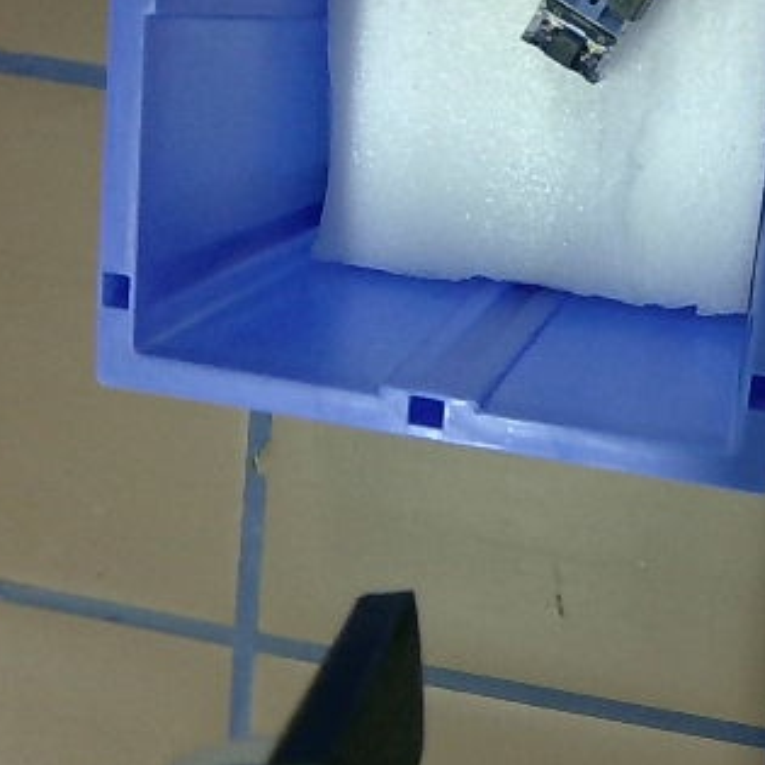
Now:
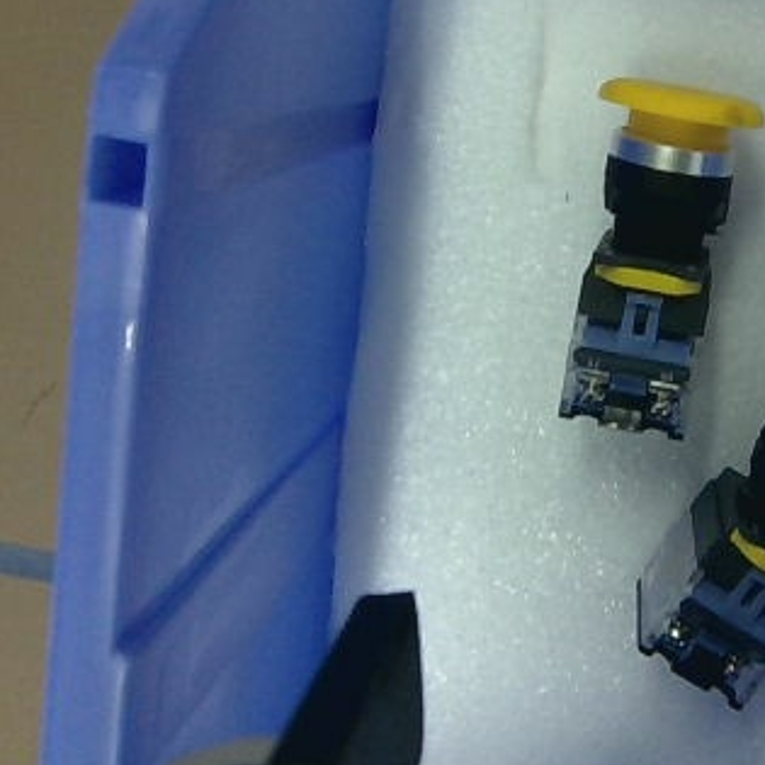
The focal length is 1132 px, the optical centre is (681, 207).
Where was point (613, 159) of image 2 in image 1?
out of view
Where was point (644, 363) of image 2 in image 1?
out of view
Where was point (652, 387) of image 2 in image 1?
out of view
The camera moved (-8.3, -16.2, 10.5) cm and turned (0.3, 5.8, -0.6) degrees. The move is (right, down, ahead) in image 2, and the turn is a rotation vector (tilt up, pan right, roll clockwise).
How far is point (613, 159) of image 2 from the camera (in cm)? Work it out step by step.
In image 1: out of view, so can't triangulate
Estimated depth ≈ 25.7 cm
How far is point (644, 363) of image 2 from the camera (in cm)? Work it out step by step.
In image 1: out of view, so can't triangulate
Estimated depth ≈ 26.2 cm
